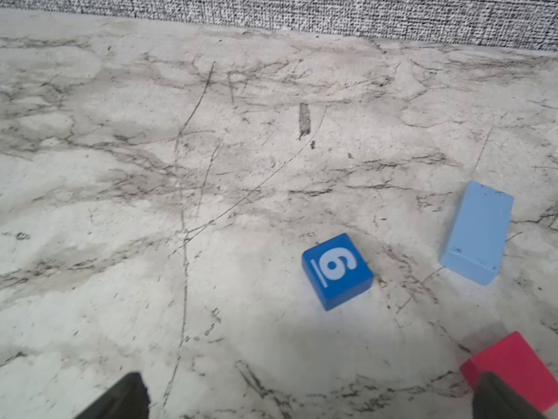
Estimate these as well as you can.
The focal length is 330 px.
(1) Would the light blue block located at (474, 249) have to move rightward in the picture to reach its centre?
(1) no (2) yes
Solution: 1
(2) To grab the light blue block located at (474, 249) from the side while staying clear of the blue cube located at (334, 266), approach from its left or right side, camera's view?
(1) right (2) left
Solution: 1
